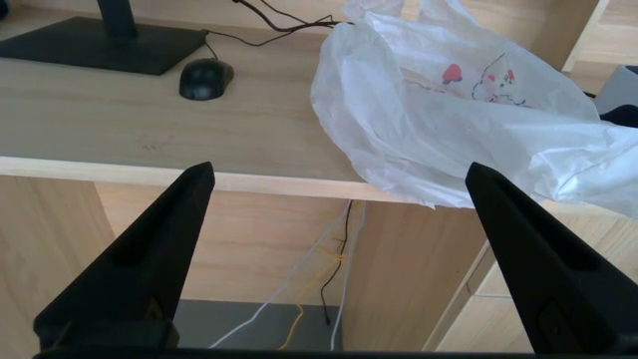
The pale wooden counter at [100, 119] sits 0.307 metres from the camera.
Point [137, 143] is at a depth of 0.280 metres.
Measured from the camera, point [352, 120] is 0.249 metres away.
Measured in 3D, the distance from the pale wooden counter at [100, 119] to point [352, 120] is 0.242 metres.
Between point [400, 139] and point [23, 280], the one that lies farther from the camera is point [23, 280].
Going straight from point [159, 107] to point [137, 143] covers 0.076 metres.
